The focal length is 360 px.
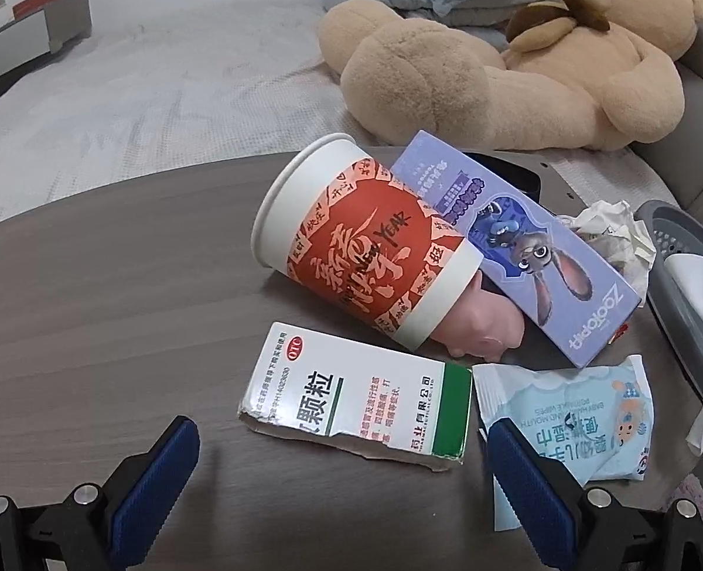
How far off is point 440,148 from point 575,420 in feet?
0.506

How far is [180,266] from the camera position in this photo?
179mm

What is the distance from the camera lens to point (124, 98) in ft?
1.705

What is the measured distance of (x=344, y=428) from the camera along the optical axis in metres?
0.111

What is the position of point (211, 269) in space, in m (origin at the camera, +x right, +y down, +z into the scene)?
(-0.074, -0.010, 0.180)

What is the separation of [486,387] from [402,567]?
84 millimetres

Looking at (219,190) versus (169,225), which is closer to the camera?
(169,225)

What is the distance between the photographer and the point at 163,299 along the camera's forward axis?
0.165 meters

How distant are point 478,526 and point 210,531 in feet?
0.355

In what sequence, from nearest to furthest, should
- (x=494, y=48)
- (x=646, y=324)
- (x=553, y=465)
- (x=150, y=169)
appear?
1. (x=553, y=465)
2. (x=646, y=324)
3. (x=150, y=169)
4. (x=494, y=48)

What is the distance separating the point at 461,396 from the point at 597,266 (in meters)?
0.085

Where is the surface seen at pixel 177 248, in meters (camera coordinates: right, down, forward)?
(-0.098, -0.023, 0.186)

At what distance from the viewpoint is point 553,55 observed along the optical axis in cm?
57.4

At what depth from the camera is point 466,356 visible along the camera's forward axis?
166 millimetres

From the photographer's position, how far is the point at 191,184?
221 mm

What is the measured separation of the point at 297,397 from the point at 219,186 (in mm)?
164

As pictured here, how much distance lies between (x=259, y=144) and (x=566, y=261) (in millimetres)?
400

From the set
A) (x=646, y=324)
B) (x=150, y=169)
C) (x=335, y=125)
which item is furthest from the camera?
(x=335, y=125)

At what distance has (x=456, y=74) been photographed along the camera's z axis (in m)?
0.327

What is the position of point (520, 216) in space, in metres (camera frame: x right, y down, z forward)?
(0.079, -0.034, 0.153)

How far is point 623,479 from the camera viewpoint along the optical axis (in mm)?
130

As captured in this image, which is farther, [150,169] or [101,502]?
[150,169]

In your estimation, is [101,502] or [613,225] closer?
[101,502]
